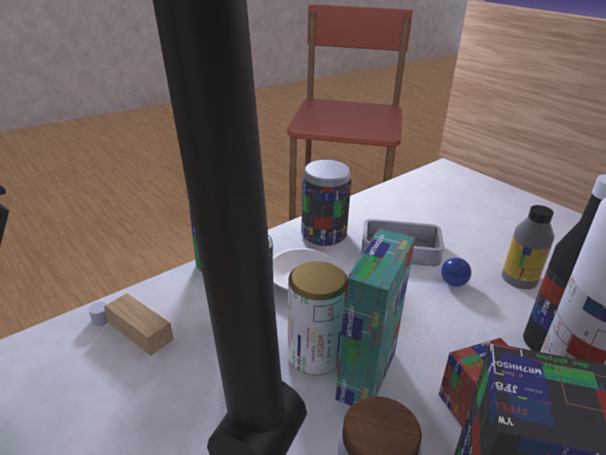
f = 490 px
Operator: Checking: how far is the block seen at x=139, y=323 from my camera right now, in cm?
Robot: About 59.2 cm.
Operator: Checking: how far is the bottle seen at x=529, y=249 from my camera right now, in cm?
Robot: About 67.9 cm.
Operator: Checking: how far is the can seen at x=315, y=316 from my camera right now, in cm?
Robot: About 51.7 cm.
